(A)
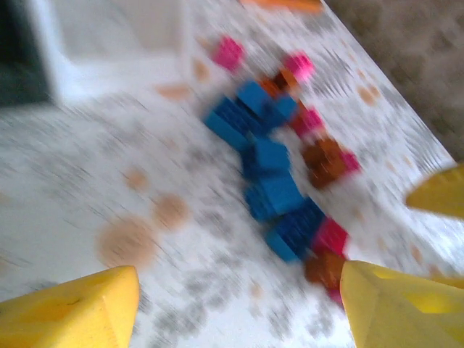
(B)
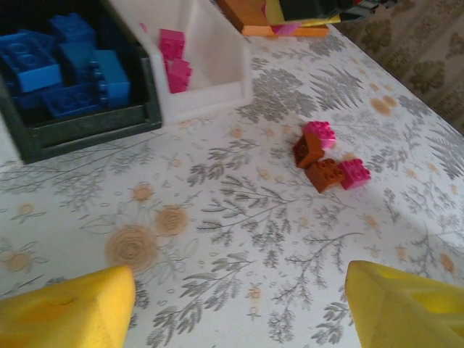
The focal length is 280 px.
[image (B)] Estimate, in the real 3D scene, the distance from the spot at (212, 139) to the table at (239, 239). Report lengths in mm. 122 mm.
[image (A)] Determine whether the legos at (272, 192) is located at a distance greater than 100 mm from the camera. Yes.
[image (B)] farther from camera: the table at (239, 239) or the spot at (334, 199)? The spot at (334, 199).
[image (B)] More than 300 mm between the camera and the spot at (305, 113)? Yes.
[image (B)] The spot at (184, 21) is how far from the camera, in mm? 380 mm.
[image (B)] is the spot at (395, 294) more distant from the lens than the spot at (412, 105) No.
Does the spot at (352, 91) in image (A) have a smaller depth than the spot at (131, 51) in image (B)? No.
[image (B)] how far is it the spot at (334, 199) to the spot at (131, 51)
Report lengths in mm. 269 mm.
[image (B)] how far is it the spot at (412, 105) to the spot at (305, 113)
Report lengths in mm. 270 mm.
